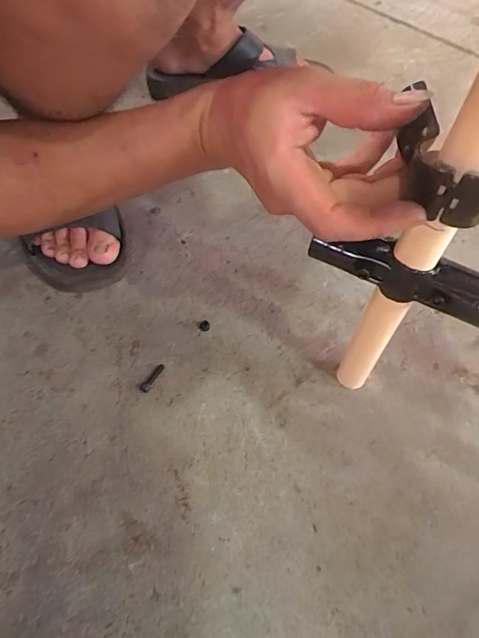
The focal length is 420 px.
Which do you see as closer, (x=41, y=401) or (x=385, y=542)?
(x=385, y=542)

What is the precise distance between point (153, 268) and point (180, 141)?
20.6cm

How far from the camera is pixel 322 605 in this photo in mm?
317

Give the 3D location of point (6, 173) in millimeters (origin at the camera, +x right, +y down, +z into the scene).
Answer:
(-162, -101, 293)

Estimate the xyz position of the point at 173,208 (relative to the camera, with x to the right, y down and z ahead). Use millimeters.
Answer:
(-82, -137, 523)

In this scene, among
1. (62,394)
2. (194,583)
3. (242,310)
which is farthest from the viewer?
(242,310)

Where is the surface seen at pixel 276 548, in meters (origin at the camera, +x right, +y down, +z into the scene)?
(0.030, 0.184, 0.336)

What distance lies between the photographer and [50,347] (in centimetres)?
41.8

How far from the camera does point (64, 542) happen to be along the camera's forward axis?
33.6 cm

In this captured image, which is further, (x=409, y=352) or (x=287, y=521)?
(x=409, y=352)

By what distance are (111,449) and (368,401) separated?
0.240 m

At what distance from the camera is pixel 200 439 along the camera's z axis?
37.7 centimetres

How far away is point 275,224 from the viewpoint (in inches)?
20.39

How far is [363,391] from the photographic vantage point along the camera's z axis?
405 mm

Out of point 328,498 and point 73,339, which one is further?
point 73,339

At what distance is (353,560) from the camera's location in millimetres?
333

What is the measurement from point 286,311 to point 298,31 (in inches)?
24.50

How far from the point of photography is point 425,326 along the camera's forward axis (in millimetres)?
444

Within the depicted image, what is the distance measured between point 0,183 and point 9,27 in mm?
111

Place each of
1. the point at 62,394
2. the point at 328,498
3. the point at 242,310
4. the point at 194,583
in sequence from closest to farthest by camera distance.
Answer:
the point at 194,583 < the point at 328,498 < the point at 62,394 < the point at 242,310

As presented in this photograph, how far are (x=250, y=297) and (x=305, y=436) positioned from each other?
6.15 inches

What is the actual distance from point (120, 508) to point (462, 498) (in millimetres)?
290

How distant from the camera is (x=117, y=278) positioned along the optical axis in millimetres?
456
